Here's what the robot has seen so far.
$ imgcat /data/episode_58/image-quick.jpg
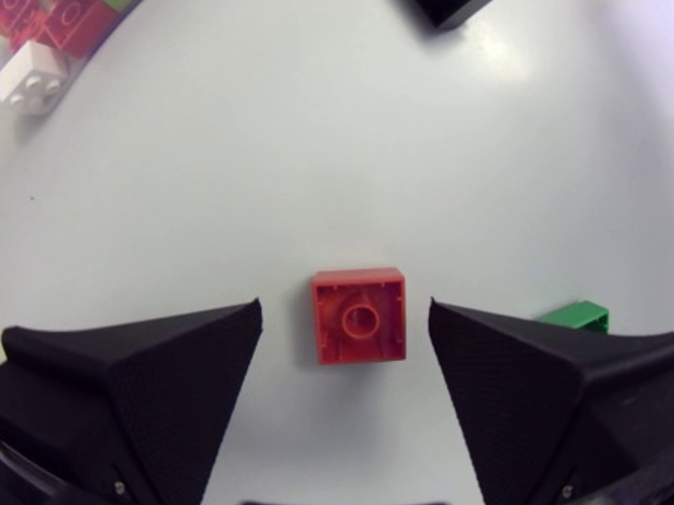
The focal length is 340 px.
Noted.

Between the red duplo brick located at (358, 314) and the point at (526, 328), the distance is 64 mm.
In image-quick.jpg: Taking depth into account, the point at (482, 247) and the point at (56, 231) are 214 mm apart.
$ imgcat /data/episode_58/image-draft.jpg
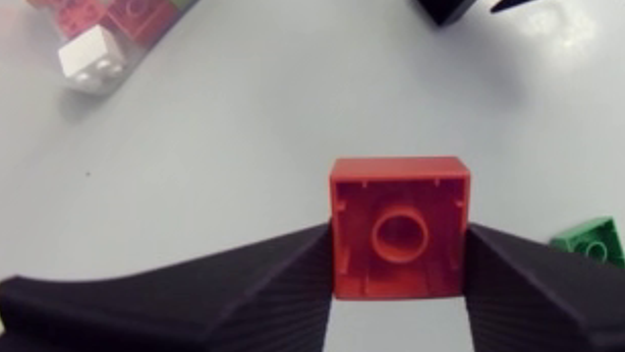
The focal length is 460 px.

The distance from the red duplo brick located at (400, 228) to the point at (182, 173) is 181 mm.
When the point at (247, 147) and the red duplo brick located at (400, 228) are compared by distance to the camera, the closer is the red duplo brick located at (400, 228).
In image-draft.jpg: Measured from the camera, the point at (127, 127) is 265 mm away.
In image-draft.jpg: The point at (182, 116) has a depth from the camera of 261 mm.
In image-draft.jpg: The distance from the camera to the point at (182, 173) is 258 mm.
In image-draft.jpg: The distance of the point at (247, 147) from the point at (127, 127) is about 79 mm.
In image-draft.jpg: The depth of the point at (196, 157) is 258 mm.
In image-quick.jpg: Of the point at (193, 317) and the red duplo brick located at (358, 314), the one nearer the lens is the point at (193, 317).
